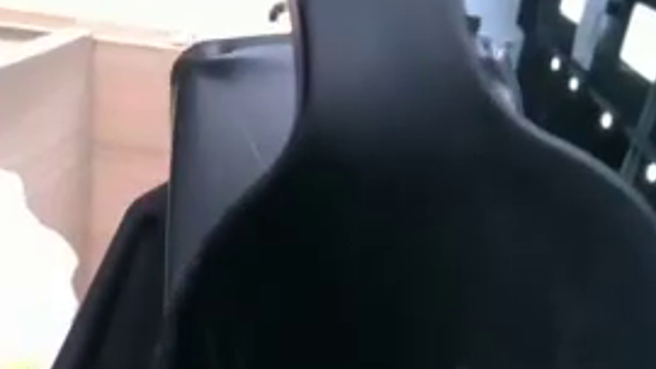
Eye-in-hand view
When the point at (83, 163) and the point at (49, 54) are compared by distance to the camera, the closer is the point at (49, 54).
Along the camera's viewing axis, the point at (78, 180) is 85.9 cm out.
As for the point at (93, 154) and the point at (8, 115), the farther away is the point at (93, 154).
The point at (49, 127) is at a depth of 74.7 cm.
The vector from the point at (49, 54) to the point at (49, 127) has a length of 7.0 cm.
